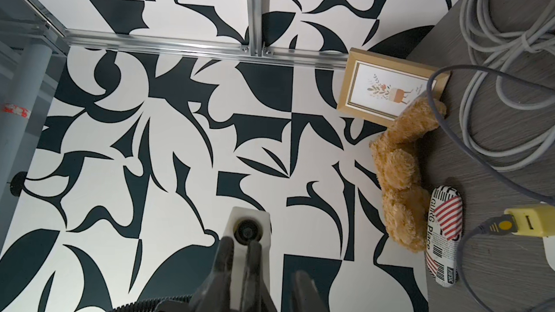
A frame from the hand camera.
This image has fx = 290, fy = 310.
sideways alignment to the yellow charger ... 10.5 inches to the right.
fingers to the yellow charger forward along the approach axis ... 5.9 inches.
